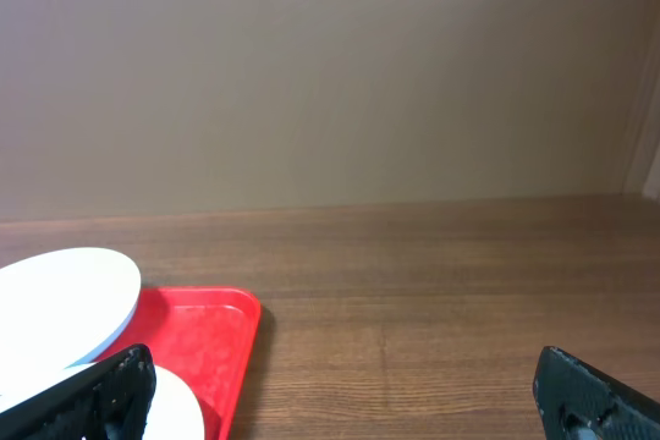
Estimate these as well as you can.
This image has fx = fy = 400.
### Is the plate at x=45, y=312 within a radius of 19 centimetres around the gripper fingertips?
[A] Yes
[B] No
B

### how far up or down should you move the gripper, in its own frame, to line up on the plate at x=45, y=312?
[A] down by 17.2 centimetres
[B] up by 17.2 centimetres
A

